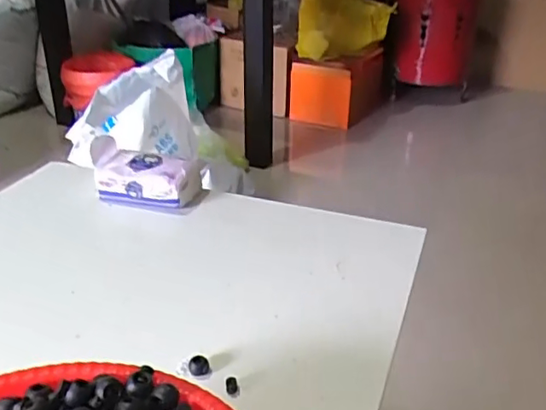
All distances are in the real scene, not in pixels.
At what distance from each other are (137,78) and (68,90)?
0.592m

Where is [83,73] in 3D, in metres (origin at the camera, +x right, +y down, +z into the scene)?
(-0.628, -0.436, 1.932)

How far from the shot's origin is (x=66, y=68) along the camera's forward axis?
6.719ft

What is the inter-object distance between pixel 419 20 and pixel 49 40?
1327 mm

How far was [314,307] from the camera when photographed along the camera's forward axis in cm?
77.2

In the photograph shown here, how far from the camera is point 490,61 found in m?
2.317

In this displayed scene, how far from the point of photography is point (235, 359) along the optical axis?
1.526ft

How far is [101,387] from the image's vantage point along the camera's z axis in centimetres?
32.1

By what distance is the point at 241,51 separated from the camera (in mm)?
2284

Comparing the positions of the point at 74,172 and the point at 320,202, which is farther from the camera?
the point at 320,202

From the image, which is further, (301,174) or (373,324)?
(301,174)

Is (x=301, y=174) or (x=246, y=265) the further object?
(x=301, y=174)

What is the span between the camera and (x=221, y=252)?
72.4 centimetres

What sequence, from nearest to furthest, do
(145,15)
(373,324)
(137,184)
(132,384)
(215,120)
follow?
(132,384)
(137,184)
(373,324)
(215,120)
(145,15)

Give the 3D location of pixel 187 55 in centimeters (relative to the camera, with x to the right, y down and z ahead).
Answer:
(-34.2, -59.8, 233.1)

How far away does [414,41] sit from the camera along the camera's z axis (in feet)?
7.075

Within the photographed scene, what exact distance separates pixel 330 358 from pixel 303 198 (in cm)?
206.1

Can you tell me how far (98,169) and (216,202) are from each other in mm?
141

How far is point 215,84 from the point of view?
2.401m

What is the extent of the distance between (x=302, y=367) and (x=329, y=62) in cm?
182.3

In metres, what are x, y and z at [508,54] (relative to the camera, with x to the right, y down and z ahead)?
(0.940, -0.600, 2.326)

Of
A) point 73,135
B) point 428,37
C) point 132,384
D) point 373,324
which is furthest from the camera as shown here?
point 428,37

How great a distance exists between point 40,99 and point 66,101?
12.14 inches
